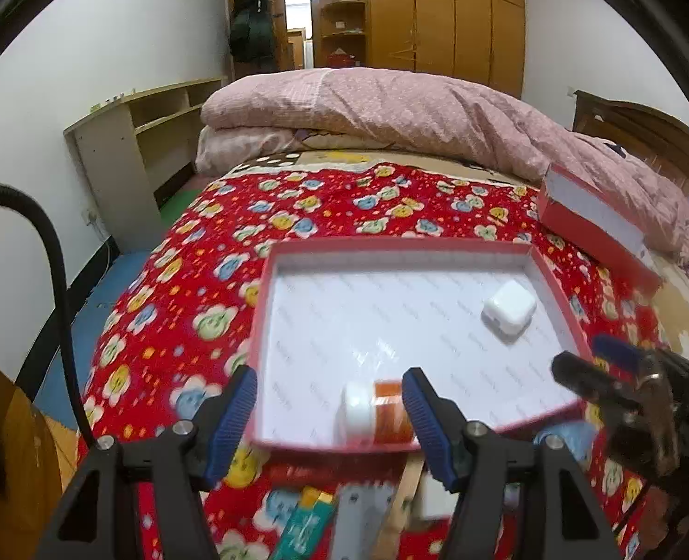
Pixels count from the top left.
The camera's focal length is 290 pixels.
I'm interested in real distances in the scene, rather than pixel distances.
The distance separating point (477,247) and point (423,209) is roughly 5.7 inches.
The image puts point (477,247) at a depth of 10.5 inches.
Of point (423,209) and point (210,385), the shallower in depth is point (210,385).
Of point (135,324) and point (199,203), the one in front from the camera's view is point (135,324).
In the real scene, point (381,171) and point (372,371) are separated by 14.6 inches, point to point.
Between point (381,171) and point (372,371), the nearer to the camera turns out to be point (372,371).
